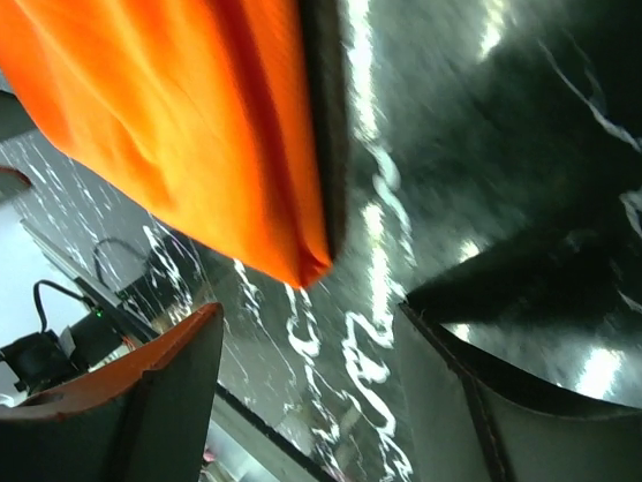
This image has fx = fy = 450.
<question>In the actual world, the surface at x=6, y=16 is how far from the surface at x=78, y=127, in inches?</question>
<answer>2.1 in</answer>
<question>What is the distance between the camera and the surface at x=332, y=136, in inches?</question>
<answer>4.9 in</answer>
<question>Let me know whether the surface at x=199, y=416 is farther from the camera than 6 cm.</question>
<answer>Yes</answer>
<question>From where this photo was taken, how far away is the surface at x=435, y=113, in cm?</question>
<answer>9.8 cm</answer>
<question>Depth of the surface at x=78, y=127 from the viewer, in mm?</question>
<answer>216 mm</answer>
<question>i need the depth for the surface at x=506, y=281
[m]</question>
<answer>0.112 m</answer>
